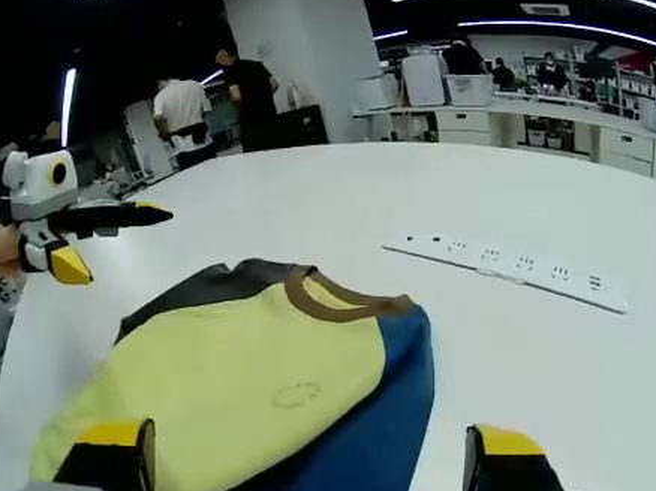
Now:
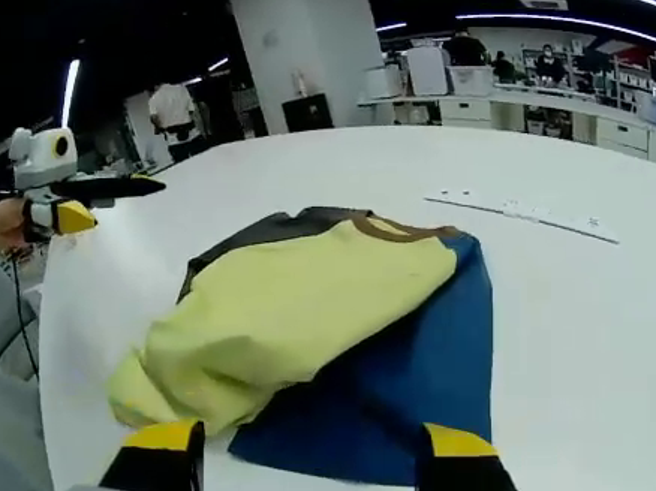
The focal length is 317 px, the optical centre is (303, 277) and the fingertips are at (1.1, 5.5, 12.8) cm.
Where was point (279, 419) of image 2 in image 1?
out of view
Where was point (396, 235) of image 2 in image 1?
[329, 310]
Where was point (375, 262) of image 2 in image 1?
[299, 347]
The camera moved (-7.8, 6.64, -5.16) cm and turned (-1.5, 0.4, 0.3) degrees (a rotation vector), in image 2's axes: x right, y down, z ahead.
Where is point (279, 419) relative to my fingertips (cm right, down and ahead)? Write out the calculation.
In image 1: out of view, so can't triangulate
Depth ≈ 19.0 cm
Right of the camera ≈ -1.5 cm
Down from the camera ≈ 9.2 cm
From the fingertips = (right, down, depth) - fingertips = (-1.5, 9.2, 19.0) - (1.1, 5.5, 12.8) = (-2.6, 3.7, 6.2) cm
Is that point where the fingertips would close? no
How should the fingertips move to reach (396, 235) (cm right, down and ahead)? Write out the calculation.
In image 1: (329, 310)
Lens distortion: small
Corrected for the turn = (329, 310) rotated by (1.5, -0.4, -0.3) degrees = (327, 301)
Disparity in x = 327 - 396 = -69 px
Pixels from centre = 327 - 303 = 24 px
Depth = (focal length × move right - pixels from centre × move ahead) / disparity = (317 × (-7.8) - 24 × (-5.16)) / (-69) = (-2472.6 - (-123.84)) / (-69) = -2348.76 / (-69) = 34.0 cm
Right of the camera ≈ 10.3 cm
Down from the camera ≈ -4.6 cm
From the fingertips = (right, down, depth) - fingertips = (10.3, -4.6, 34.0) - (1.1, 5.5, 12.8) = (9.2, -10.1, 21.2) cm
Is that point where the fingertips would close? no
